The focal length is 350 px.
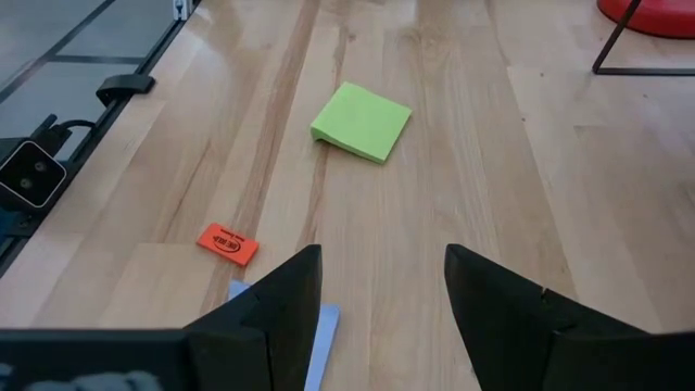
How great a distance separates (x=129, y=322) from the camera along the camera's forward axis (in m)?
0.240

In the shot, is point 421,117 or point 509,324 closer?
point 509,324

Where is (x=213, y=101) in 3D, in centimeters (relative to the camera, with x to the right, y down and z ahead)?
(-14.7, -10.4, 38.0)

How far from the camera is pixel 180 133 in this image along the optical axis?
35.2 cm

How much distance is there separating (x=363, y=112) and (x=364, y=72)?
0.286 ft

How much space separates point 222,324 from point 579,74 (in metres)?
0.455

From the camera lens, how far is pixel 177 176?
31.8 centimetres

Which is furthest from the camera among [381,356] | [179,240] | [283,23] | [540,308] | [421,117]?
[283,23]

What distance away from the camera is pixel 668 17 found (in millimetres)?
409

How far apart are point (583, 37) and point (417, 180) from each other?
0.318 m

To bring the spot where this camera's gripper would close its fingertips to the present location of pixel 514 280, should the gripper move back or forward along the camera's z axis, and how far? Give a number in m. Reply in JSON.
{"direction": "back", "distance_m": 0.031}

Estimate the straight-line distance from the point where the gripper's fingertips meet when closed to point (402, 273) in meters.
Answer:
0.152

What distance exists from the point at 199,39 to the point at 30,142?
250 mm

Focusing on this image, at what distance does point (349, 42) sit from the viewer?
441mm

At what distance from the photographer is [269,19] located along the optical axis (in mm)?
488

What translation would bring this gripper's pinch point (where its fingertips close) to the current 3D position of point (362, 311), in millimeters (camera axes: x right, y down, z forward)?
(-1, 59, 130)

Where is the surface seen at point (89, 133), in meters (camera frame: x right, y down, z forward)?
(-0.263, -0.065, 0.354)

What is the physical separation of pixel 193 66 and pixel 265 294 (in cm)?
42.9

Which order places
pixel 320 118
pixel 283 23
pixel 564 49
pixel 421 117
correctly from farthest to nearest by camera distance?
pixel 283 23
pixel 564 49
pixel 421 117
pixel 320 118

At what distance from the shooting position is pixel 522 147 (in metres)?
0.323

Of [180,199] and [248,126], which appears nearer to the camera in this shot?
[180,199]

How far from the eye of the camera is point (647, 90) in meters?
0.364

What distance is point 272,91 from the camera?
1.270 feet

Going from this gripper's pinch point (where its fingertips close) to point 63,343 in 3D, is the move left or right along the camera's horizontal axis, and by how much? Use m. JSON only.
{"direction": "left", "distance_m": 0.039}

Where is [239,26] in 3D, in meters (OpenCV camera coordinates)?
(-0.149, -0.233, 0.478)

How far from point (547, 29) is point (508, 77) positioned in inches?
4.88

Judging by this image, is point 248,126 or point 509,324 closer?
point 509,324
